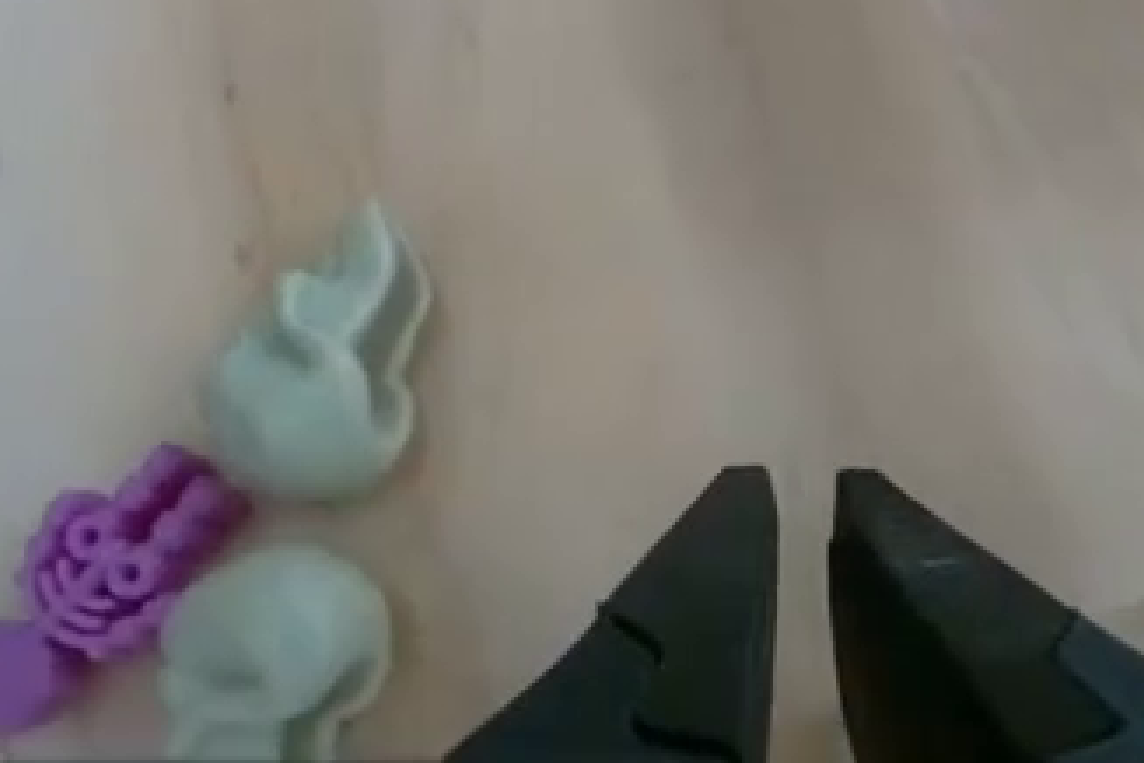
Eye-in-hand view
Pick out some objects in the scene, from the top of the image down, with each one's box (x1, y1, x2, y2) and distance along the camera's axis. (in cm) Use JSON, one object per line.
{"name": "pale green plastic toy", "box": [203, 206, 430, 500], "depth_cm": 12.0}
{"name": "pale green plastic toy", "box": [161, 542, 392, 763], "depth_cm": 11.7}

